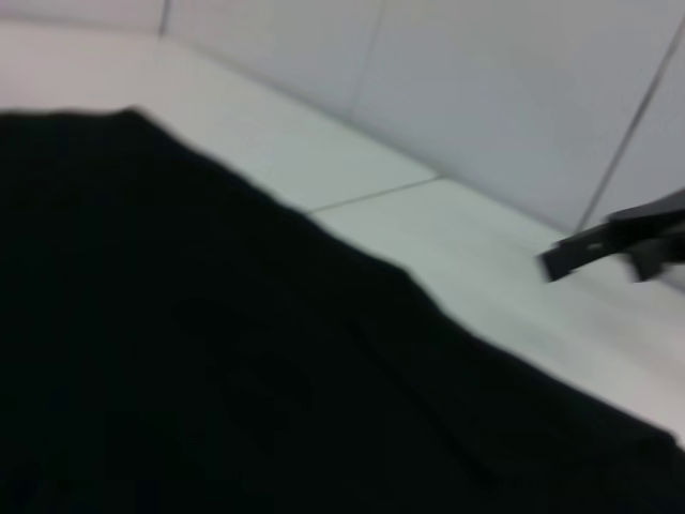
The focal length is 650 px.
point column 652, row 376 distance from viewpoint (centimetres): 58.0
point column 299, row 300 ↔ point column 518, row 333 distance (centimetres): 20.4
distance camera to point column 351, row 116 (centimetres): 101.1
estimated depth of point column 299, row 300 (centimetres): 49.6
